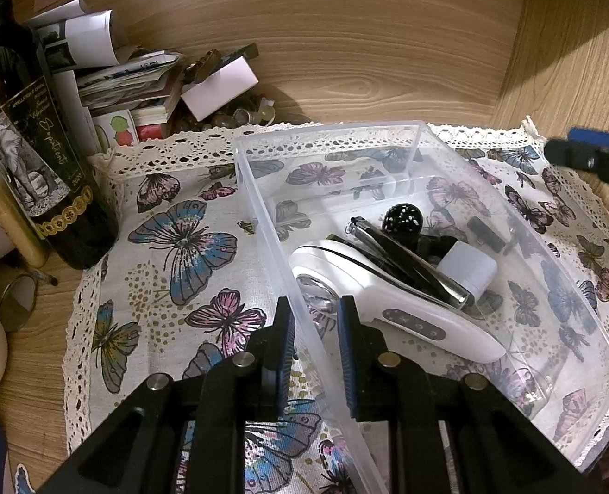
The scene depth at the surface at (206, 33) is 24 centimetres.
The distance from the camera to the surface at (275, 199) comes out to 23 centimetres.
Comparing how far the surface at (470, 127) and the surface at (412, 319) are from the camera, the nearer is the surface at (412, 319).
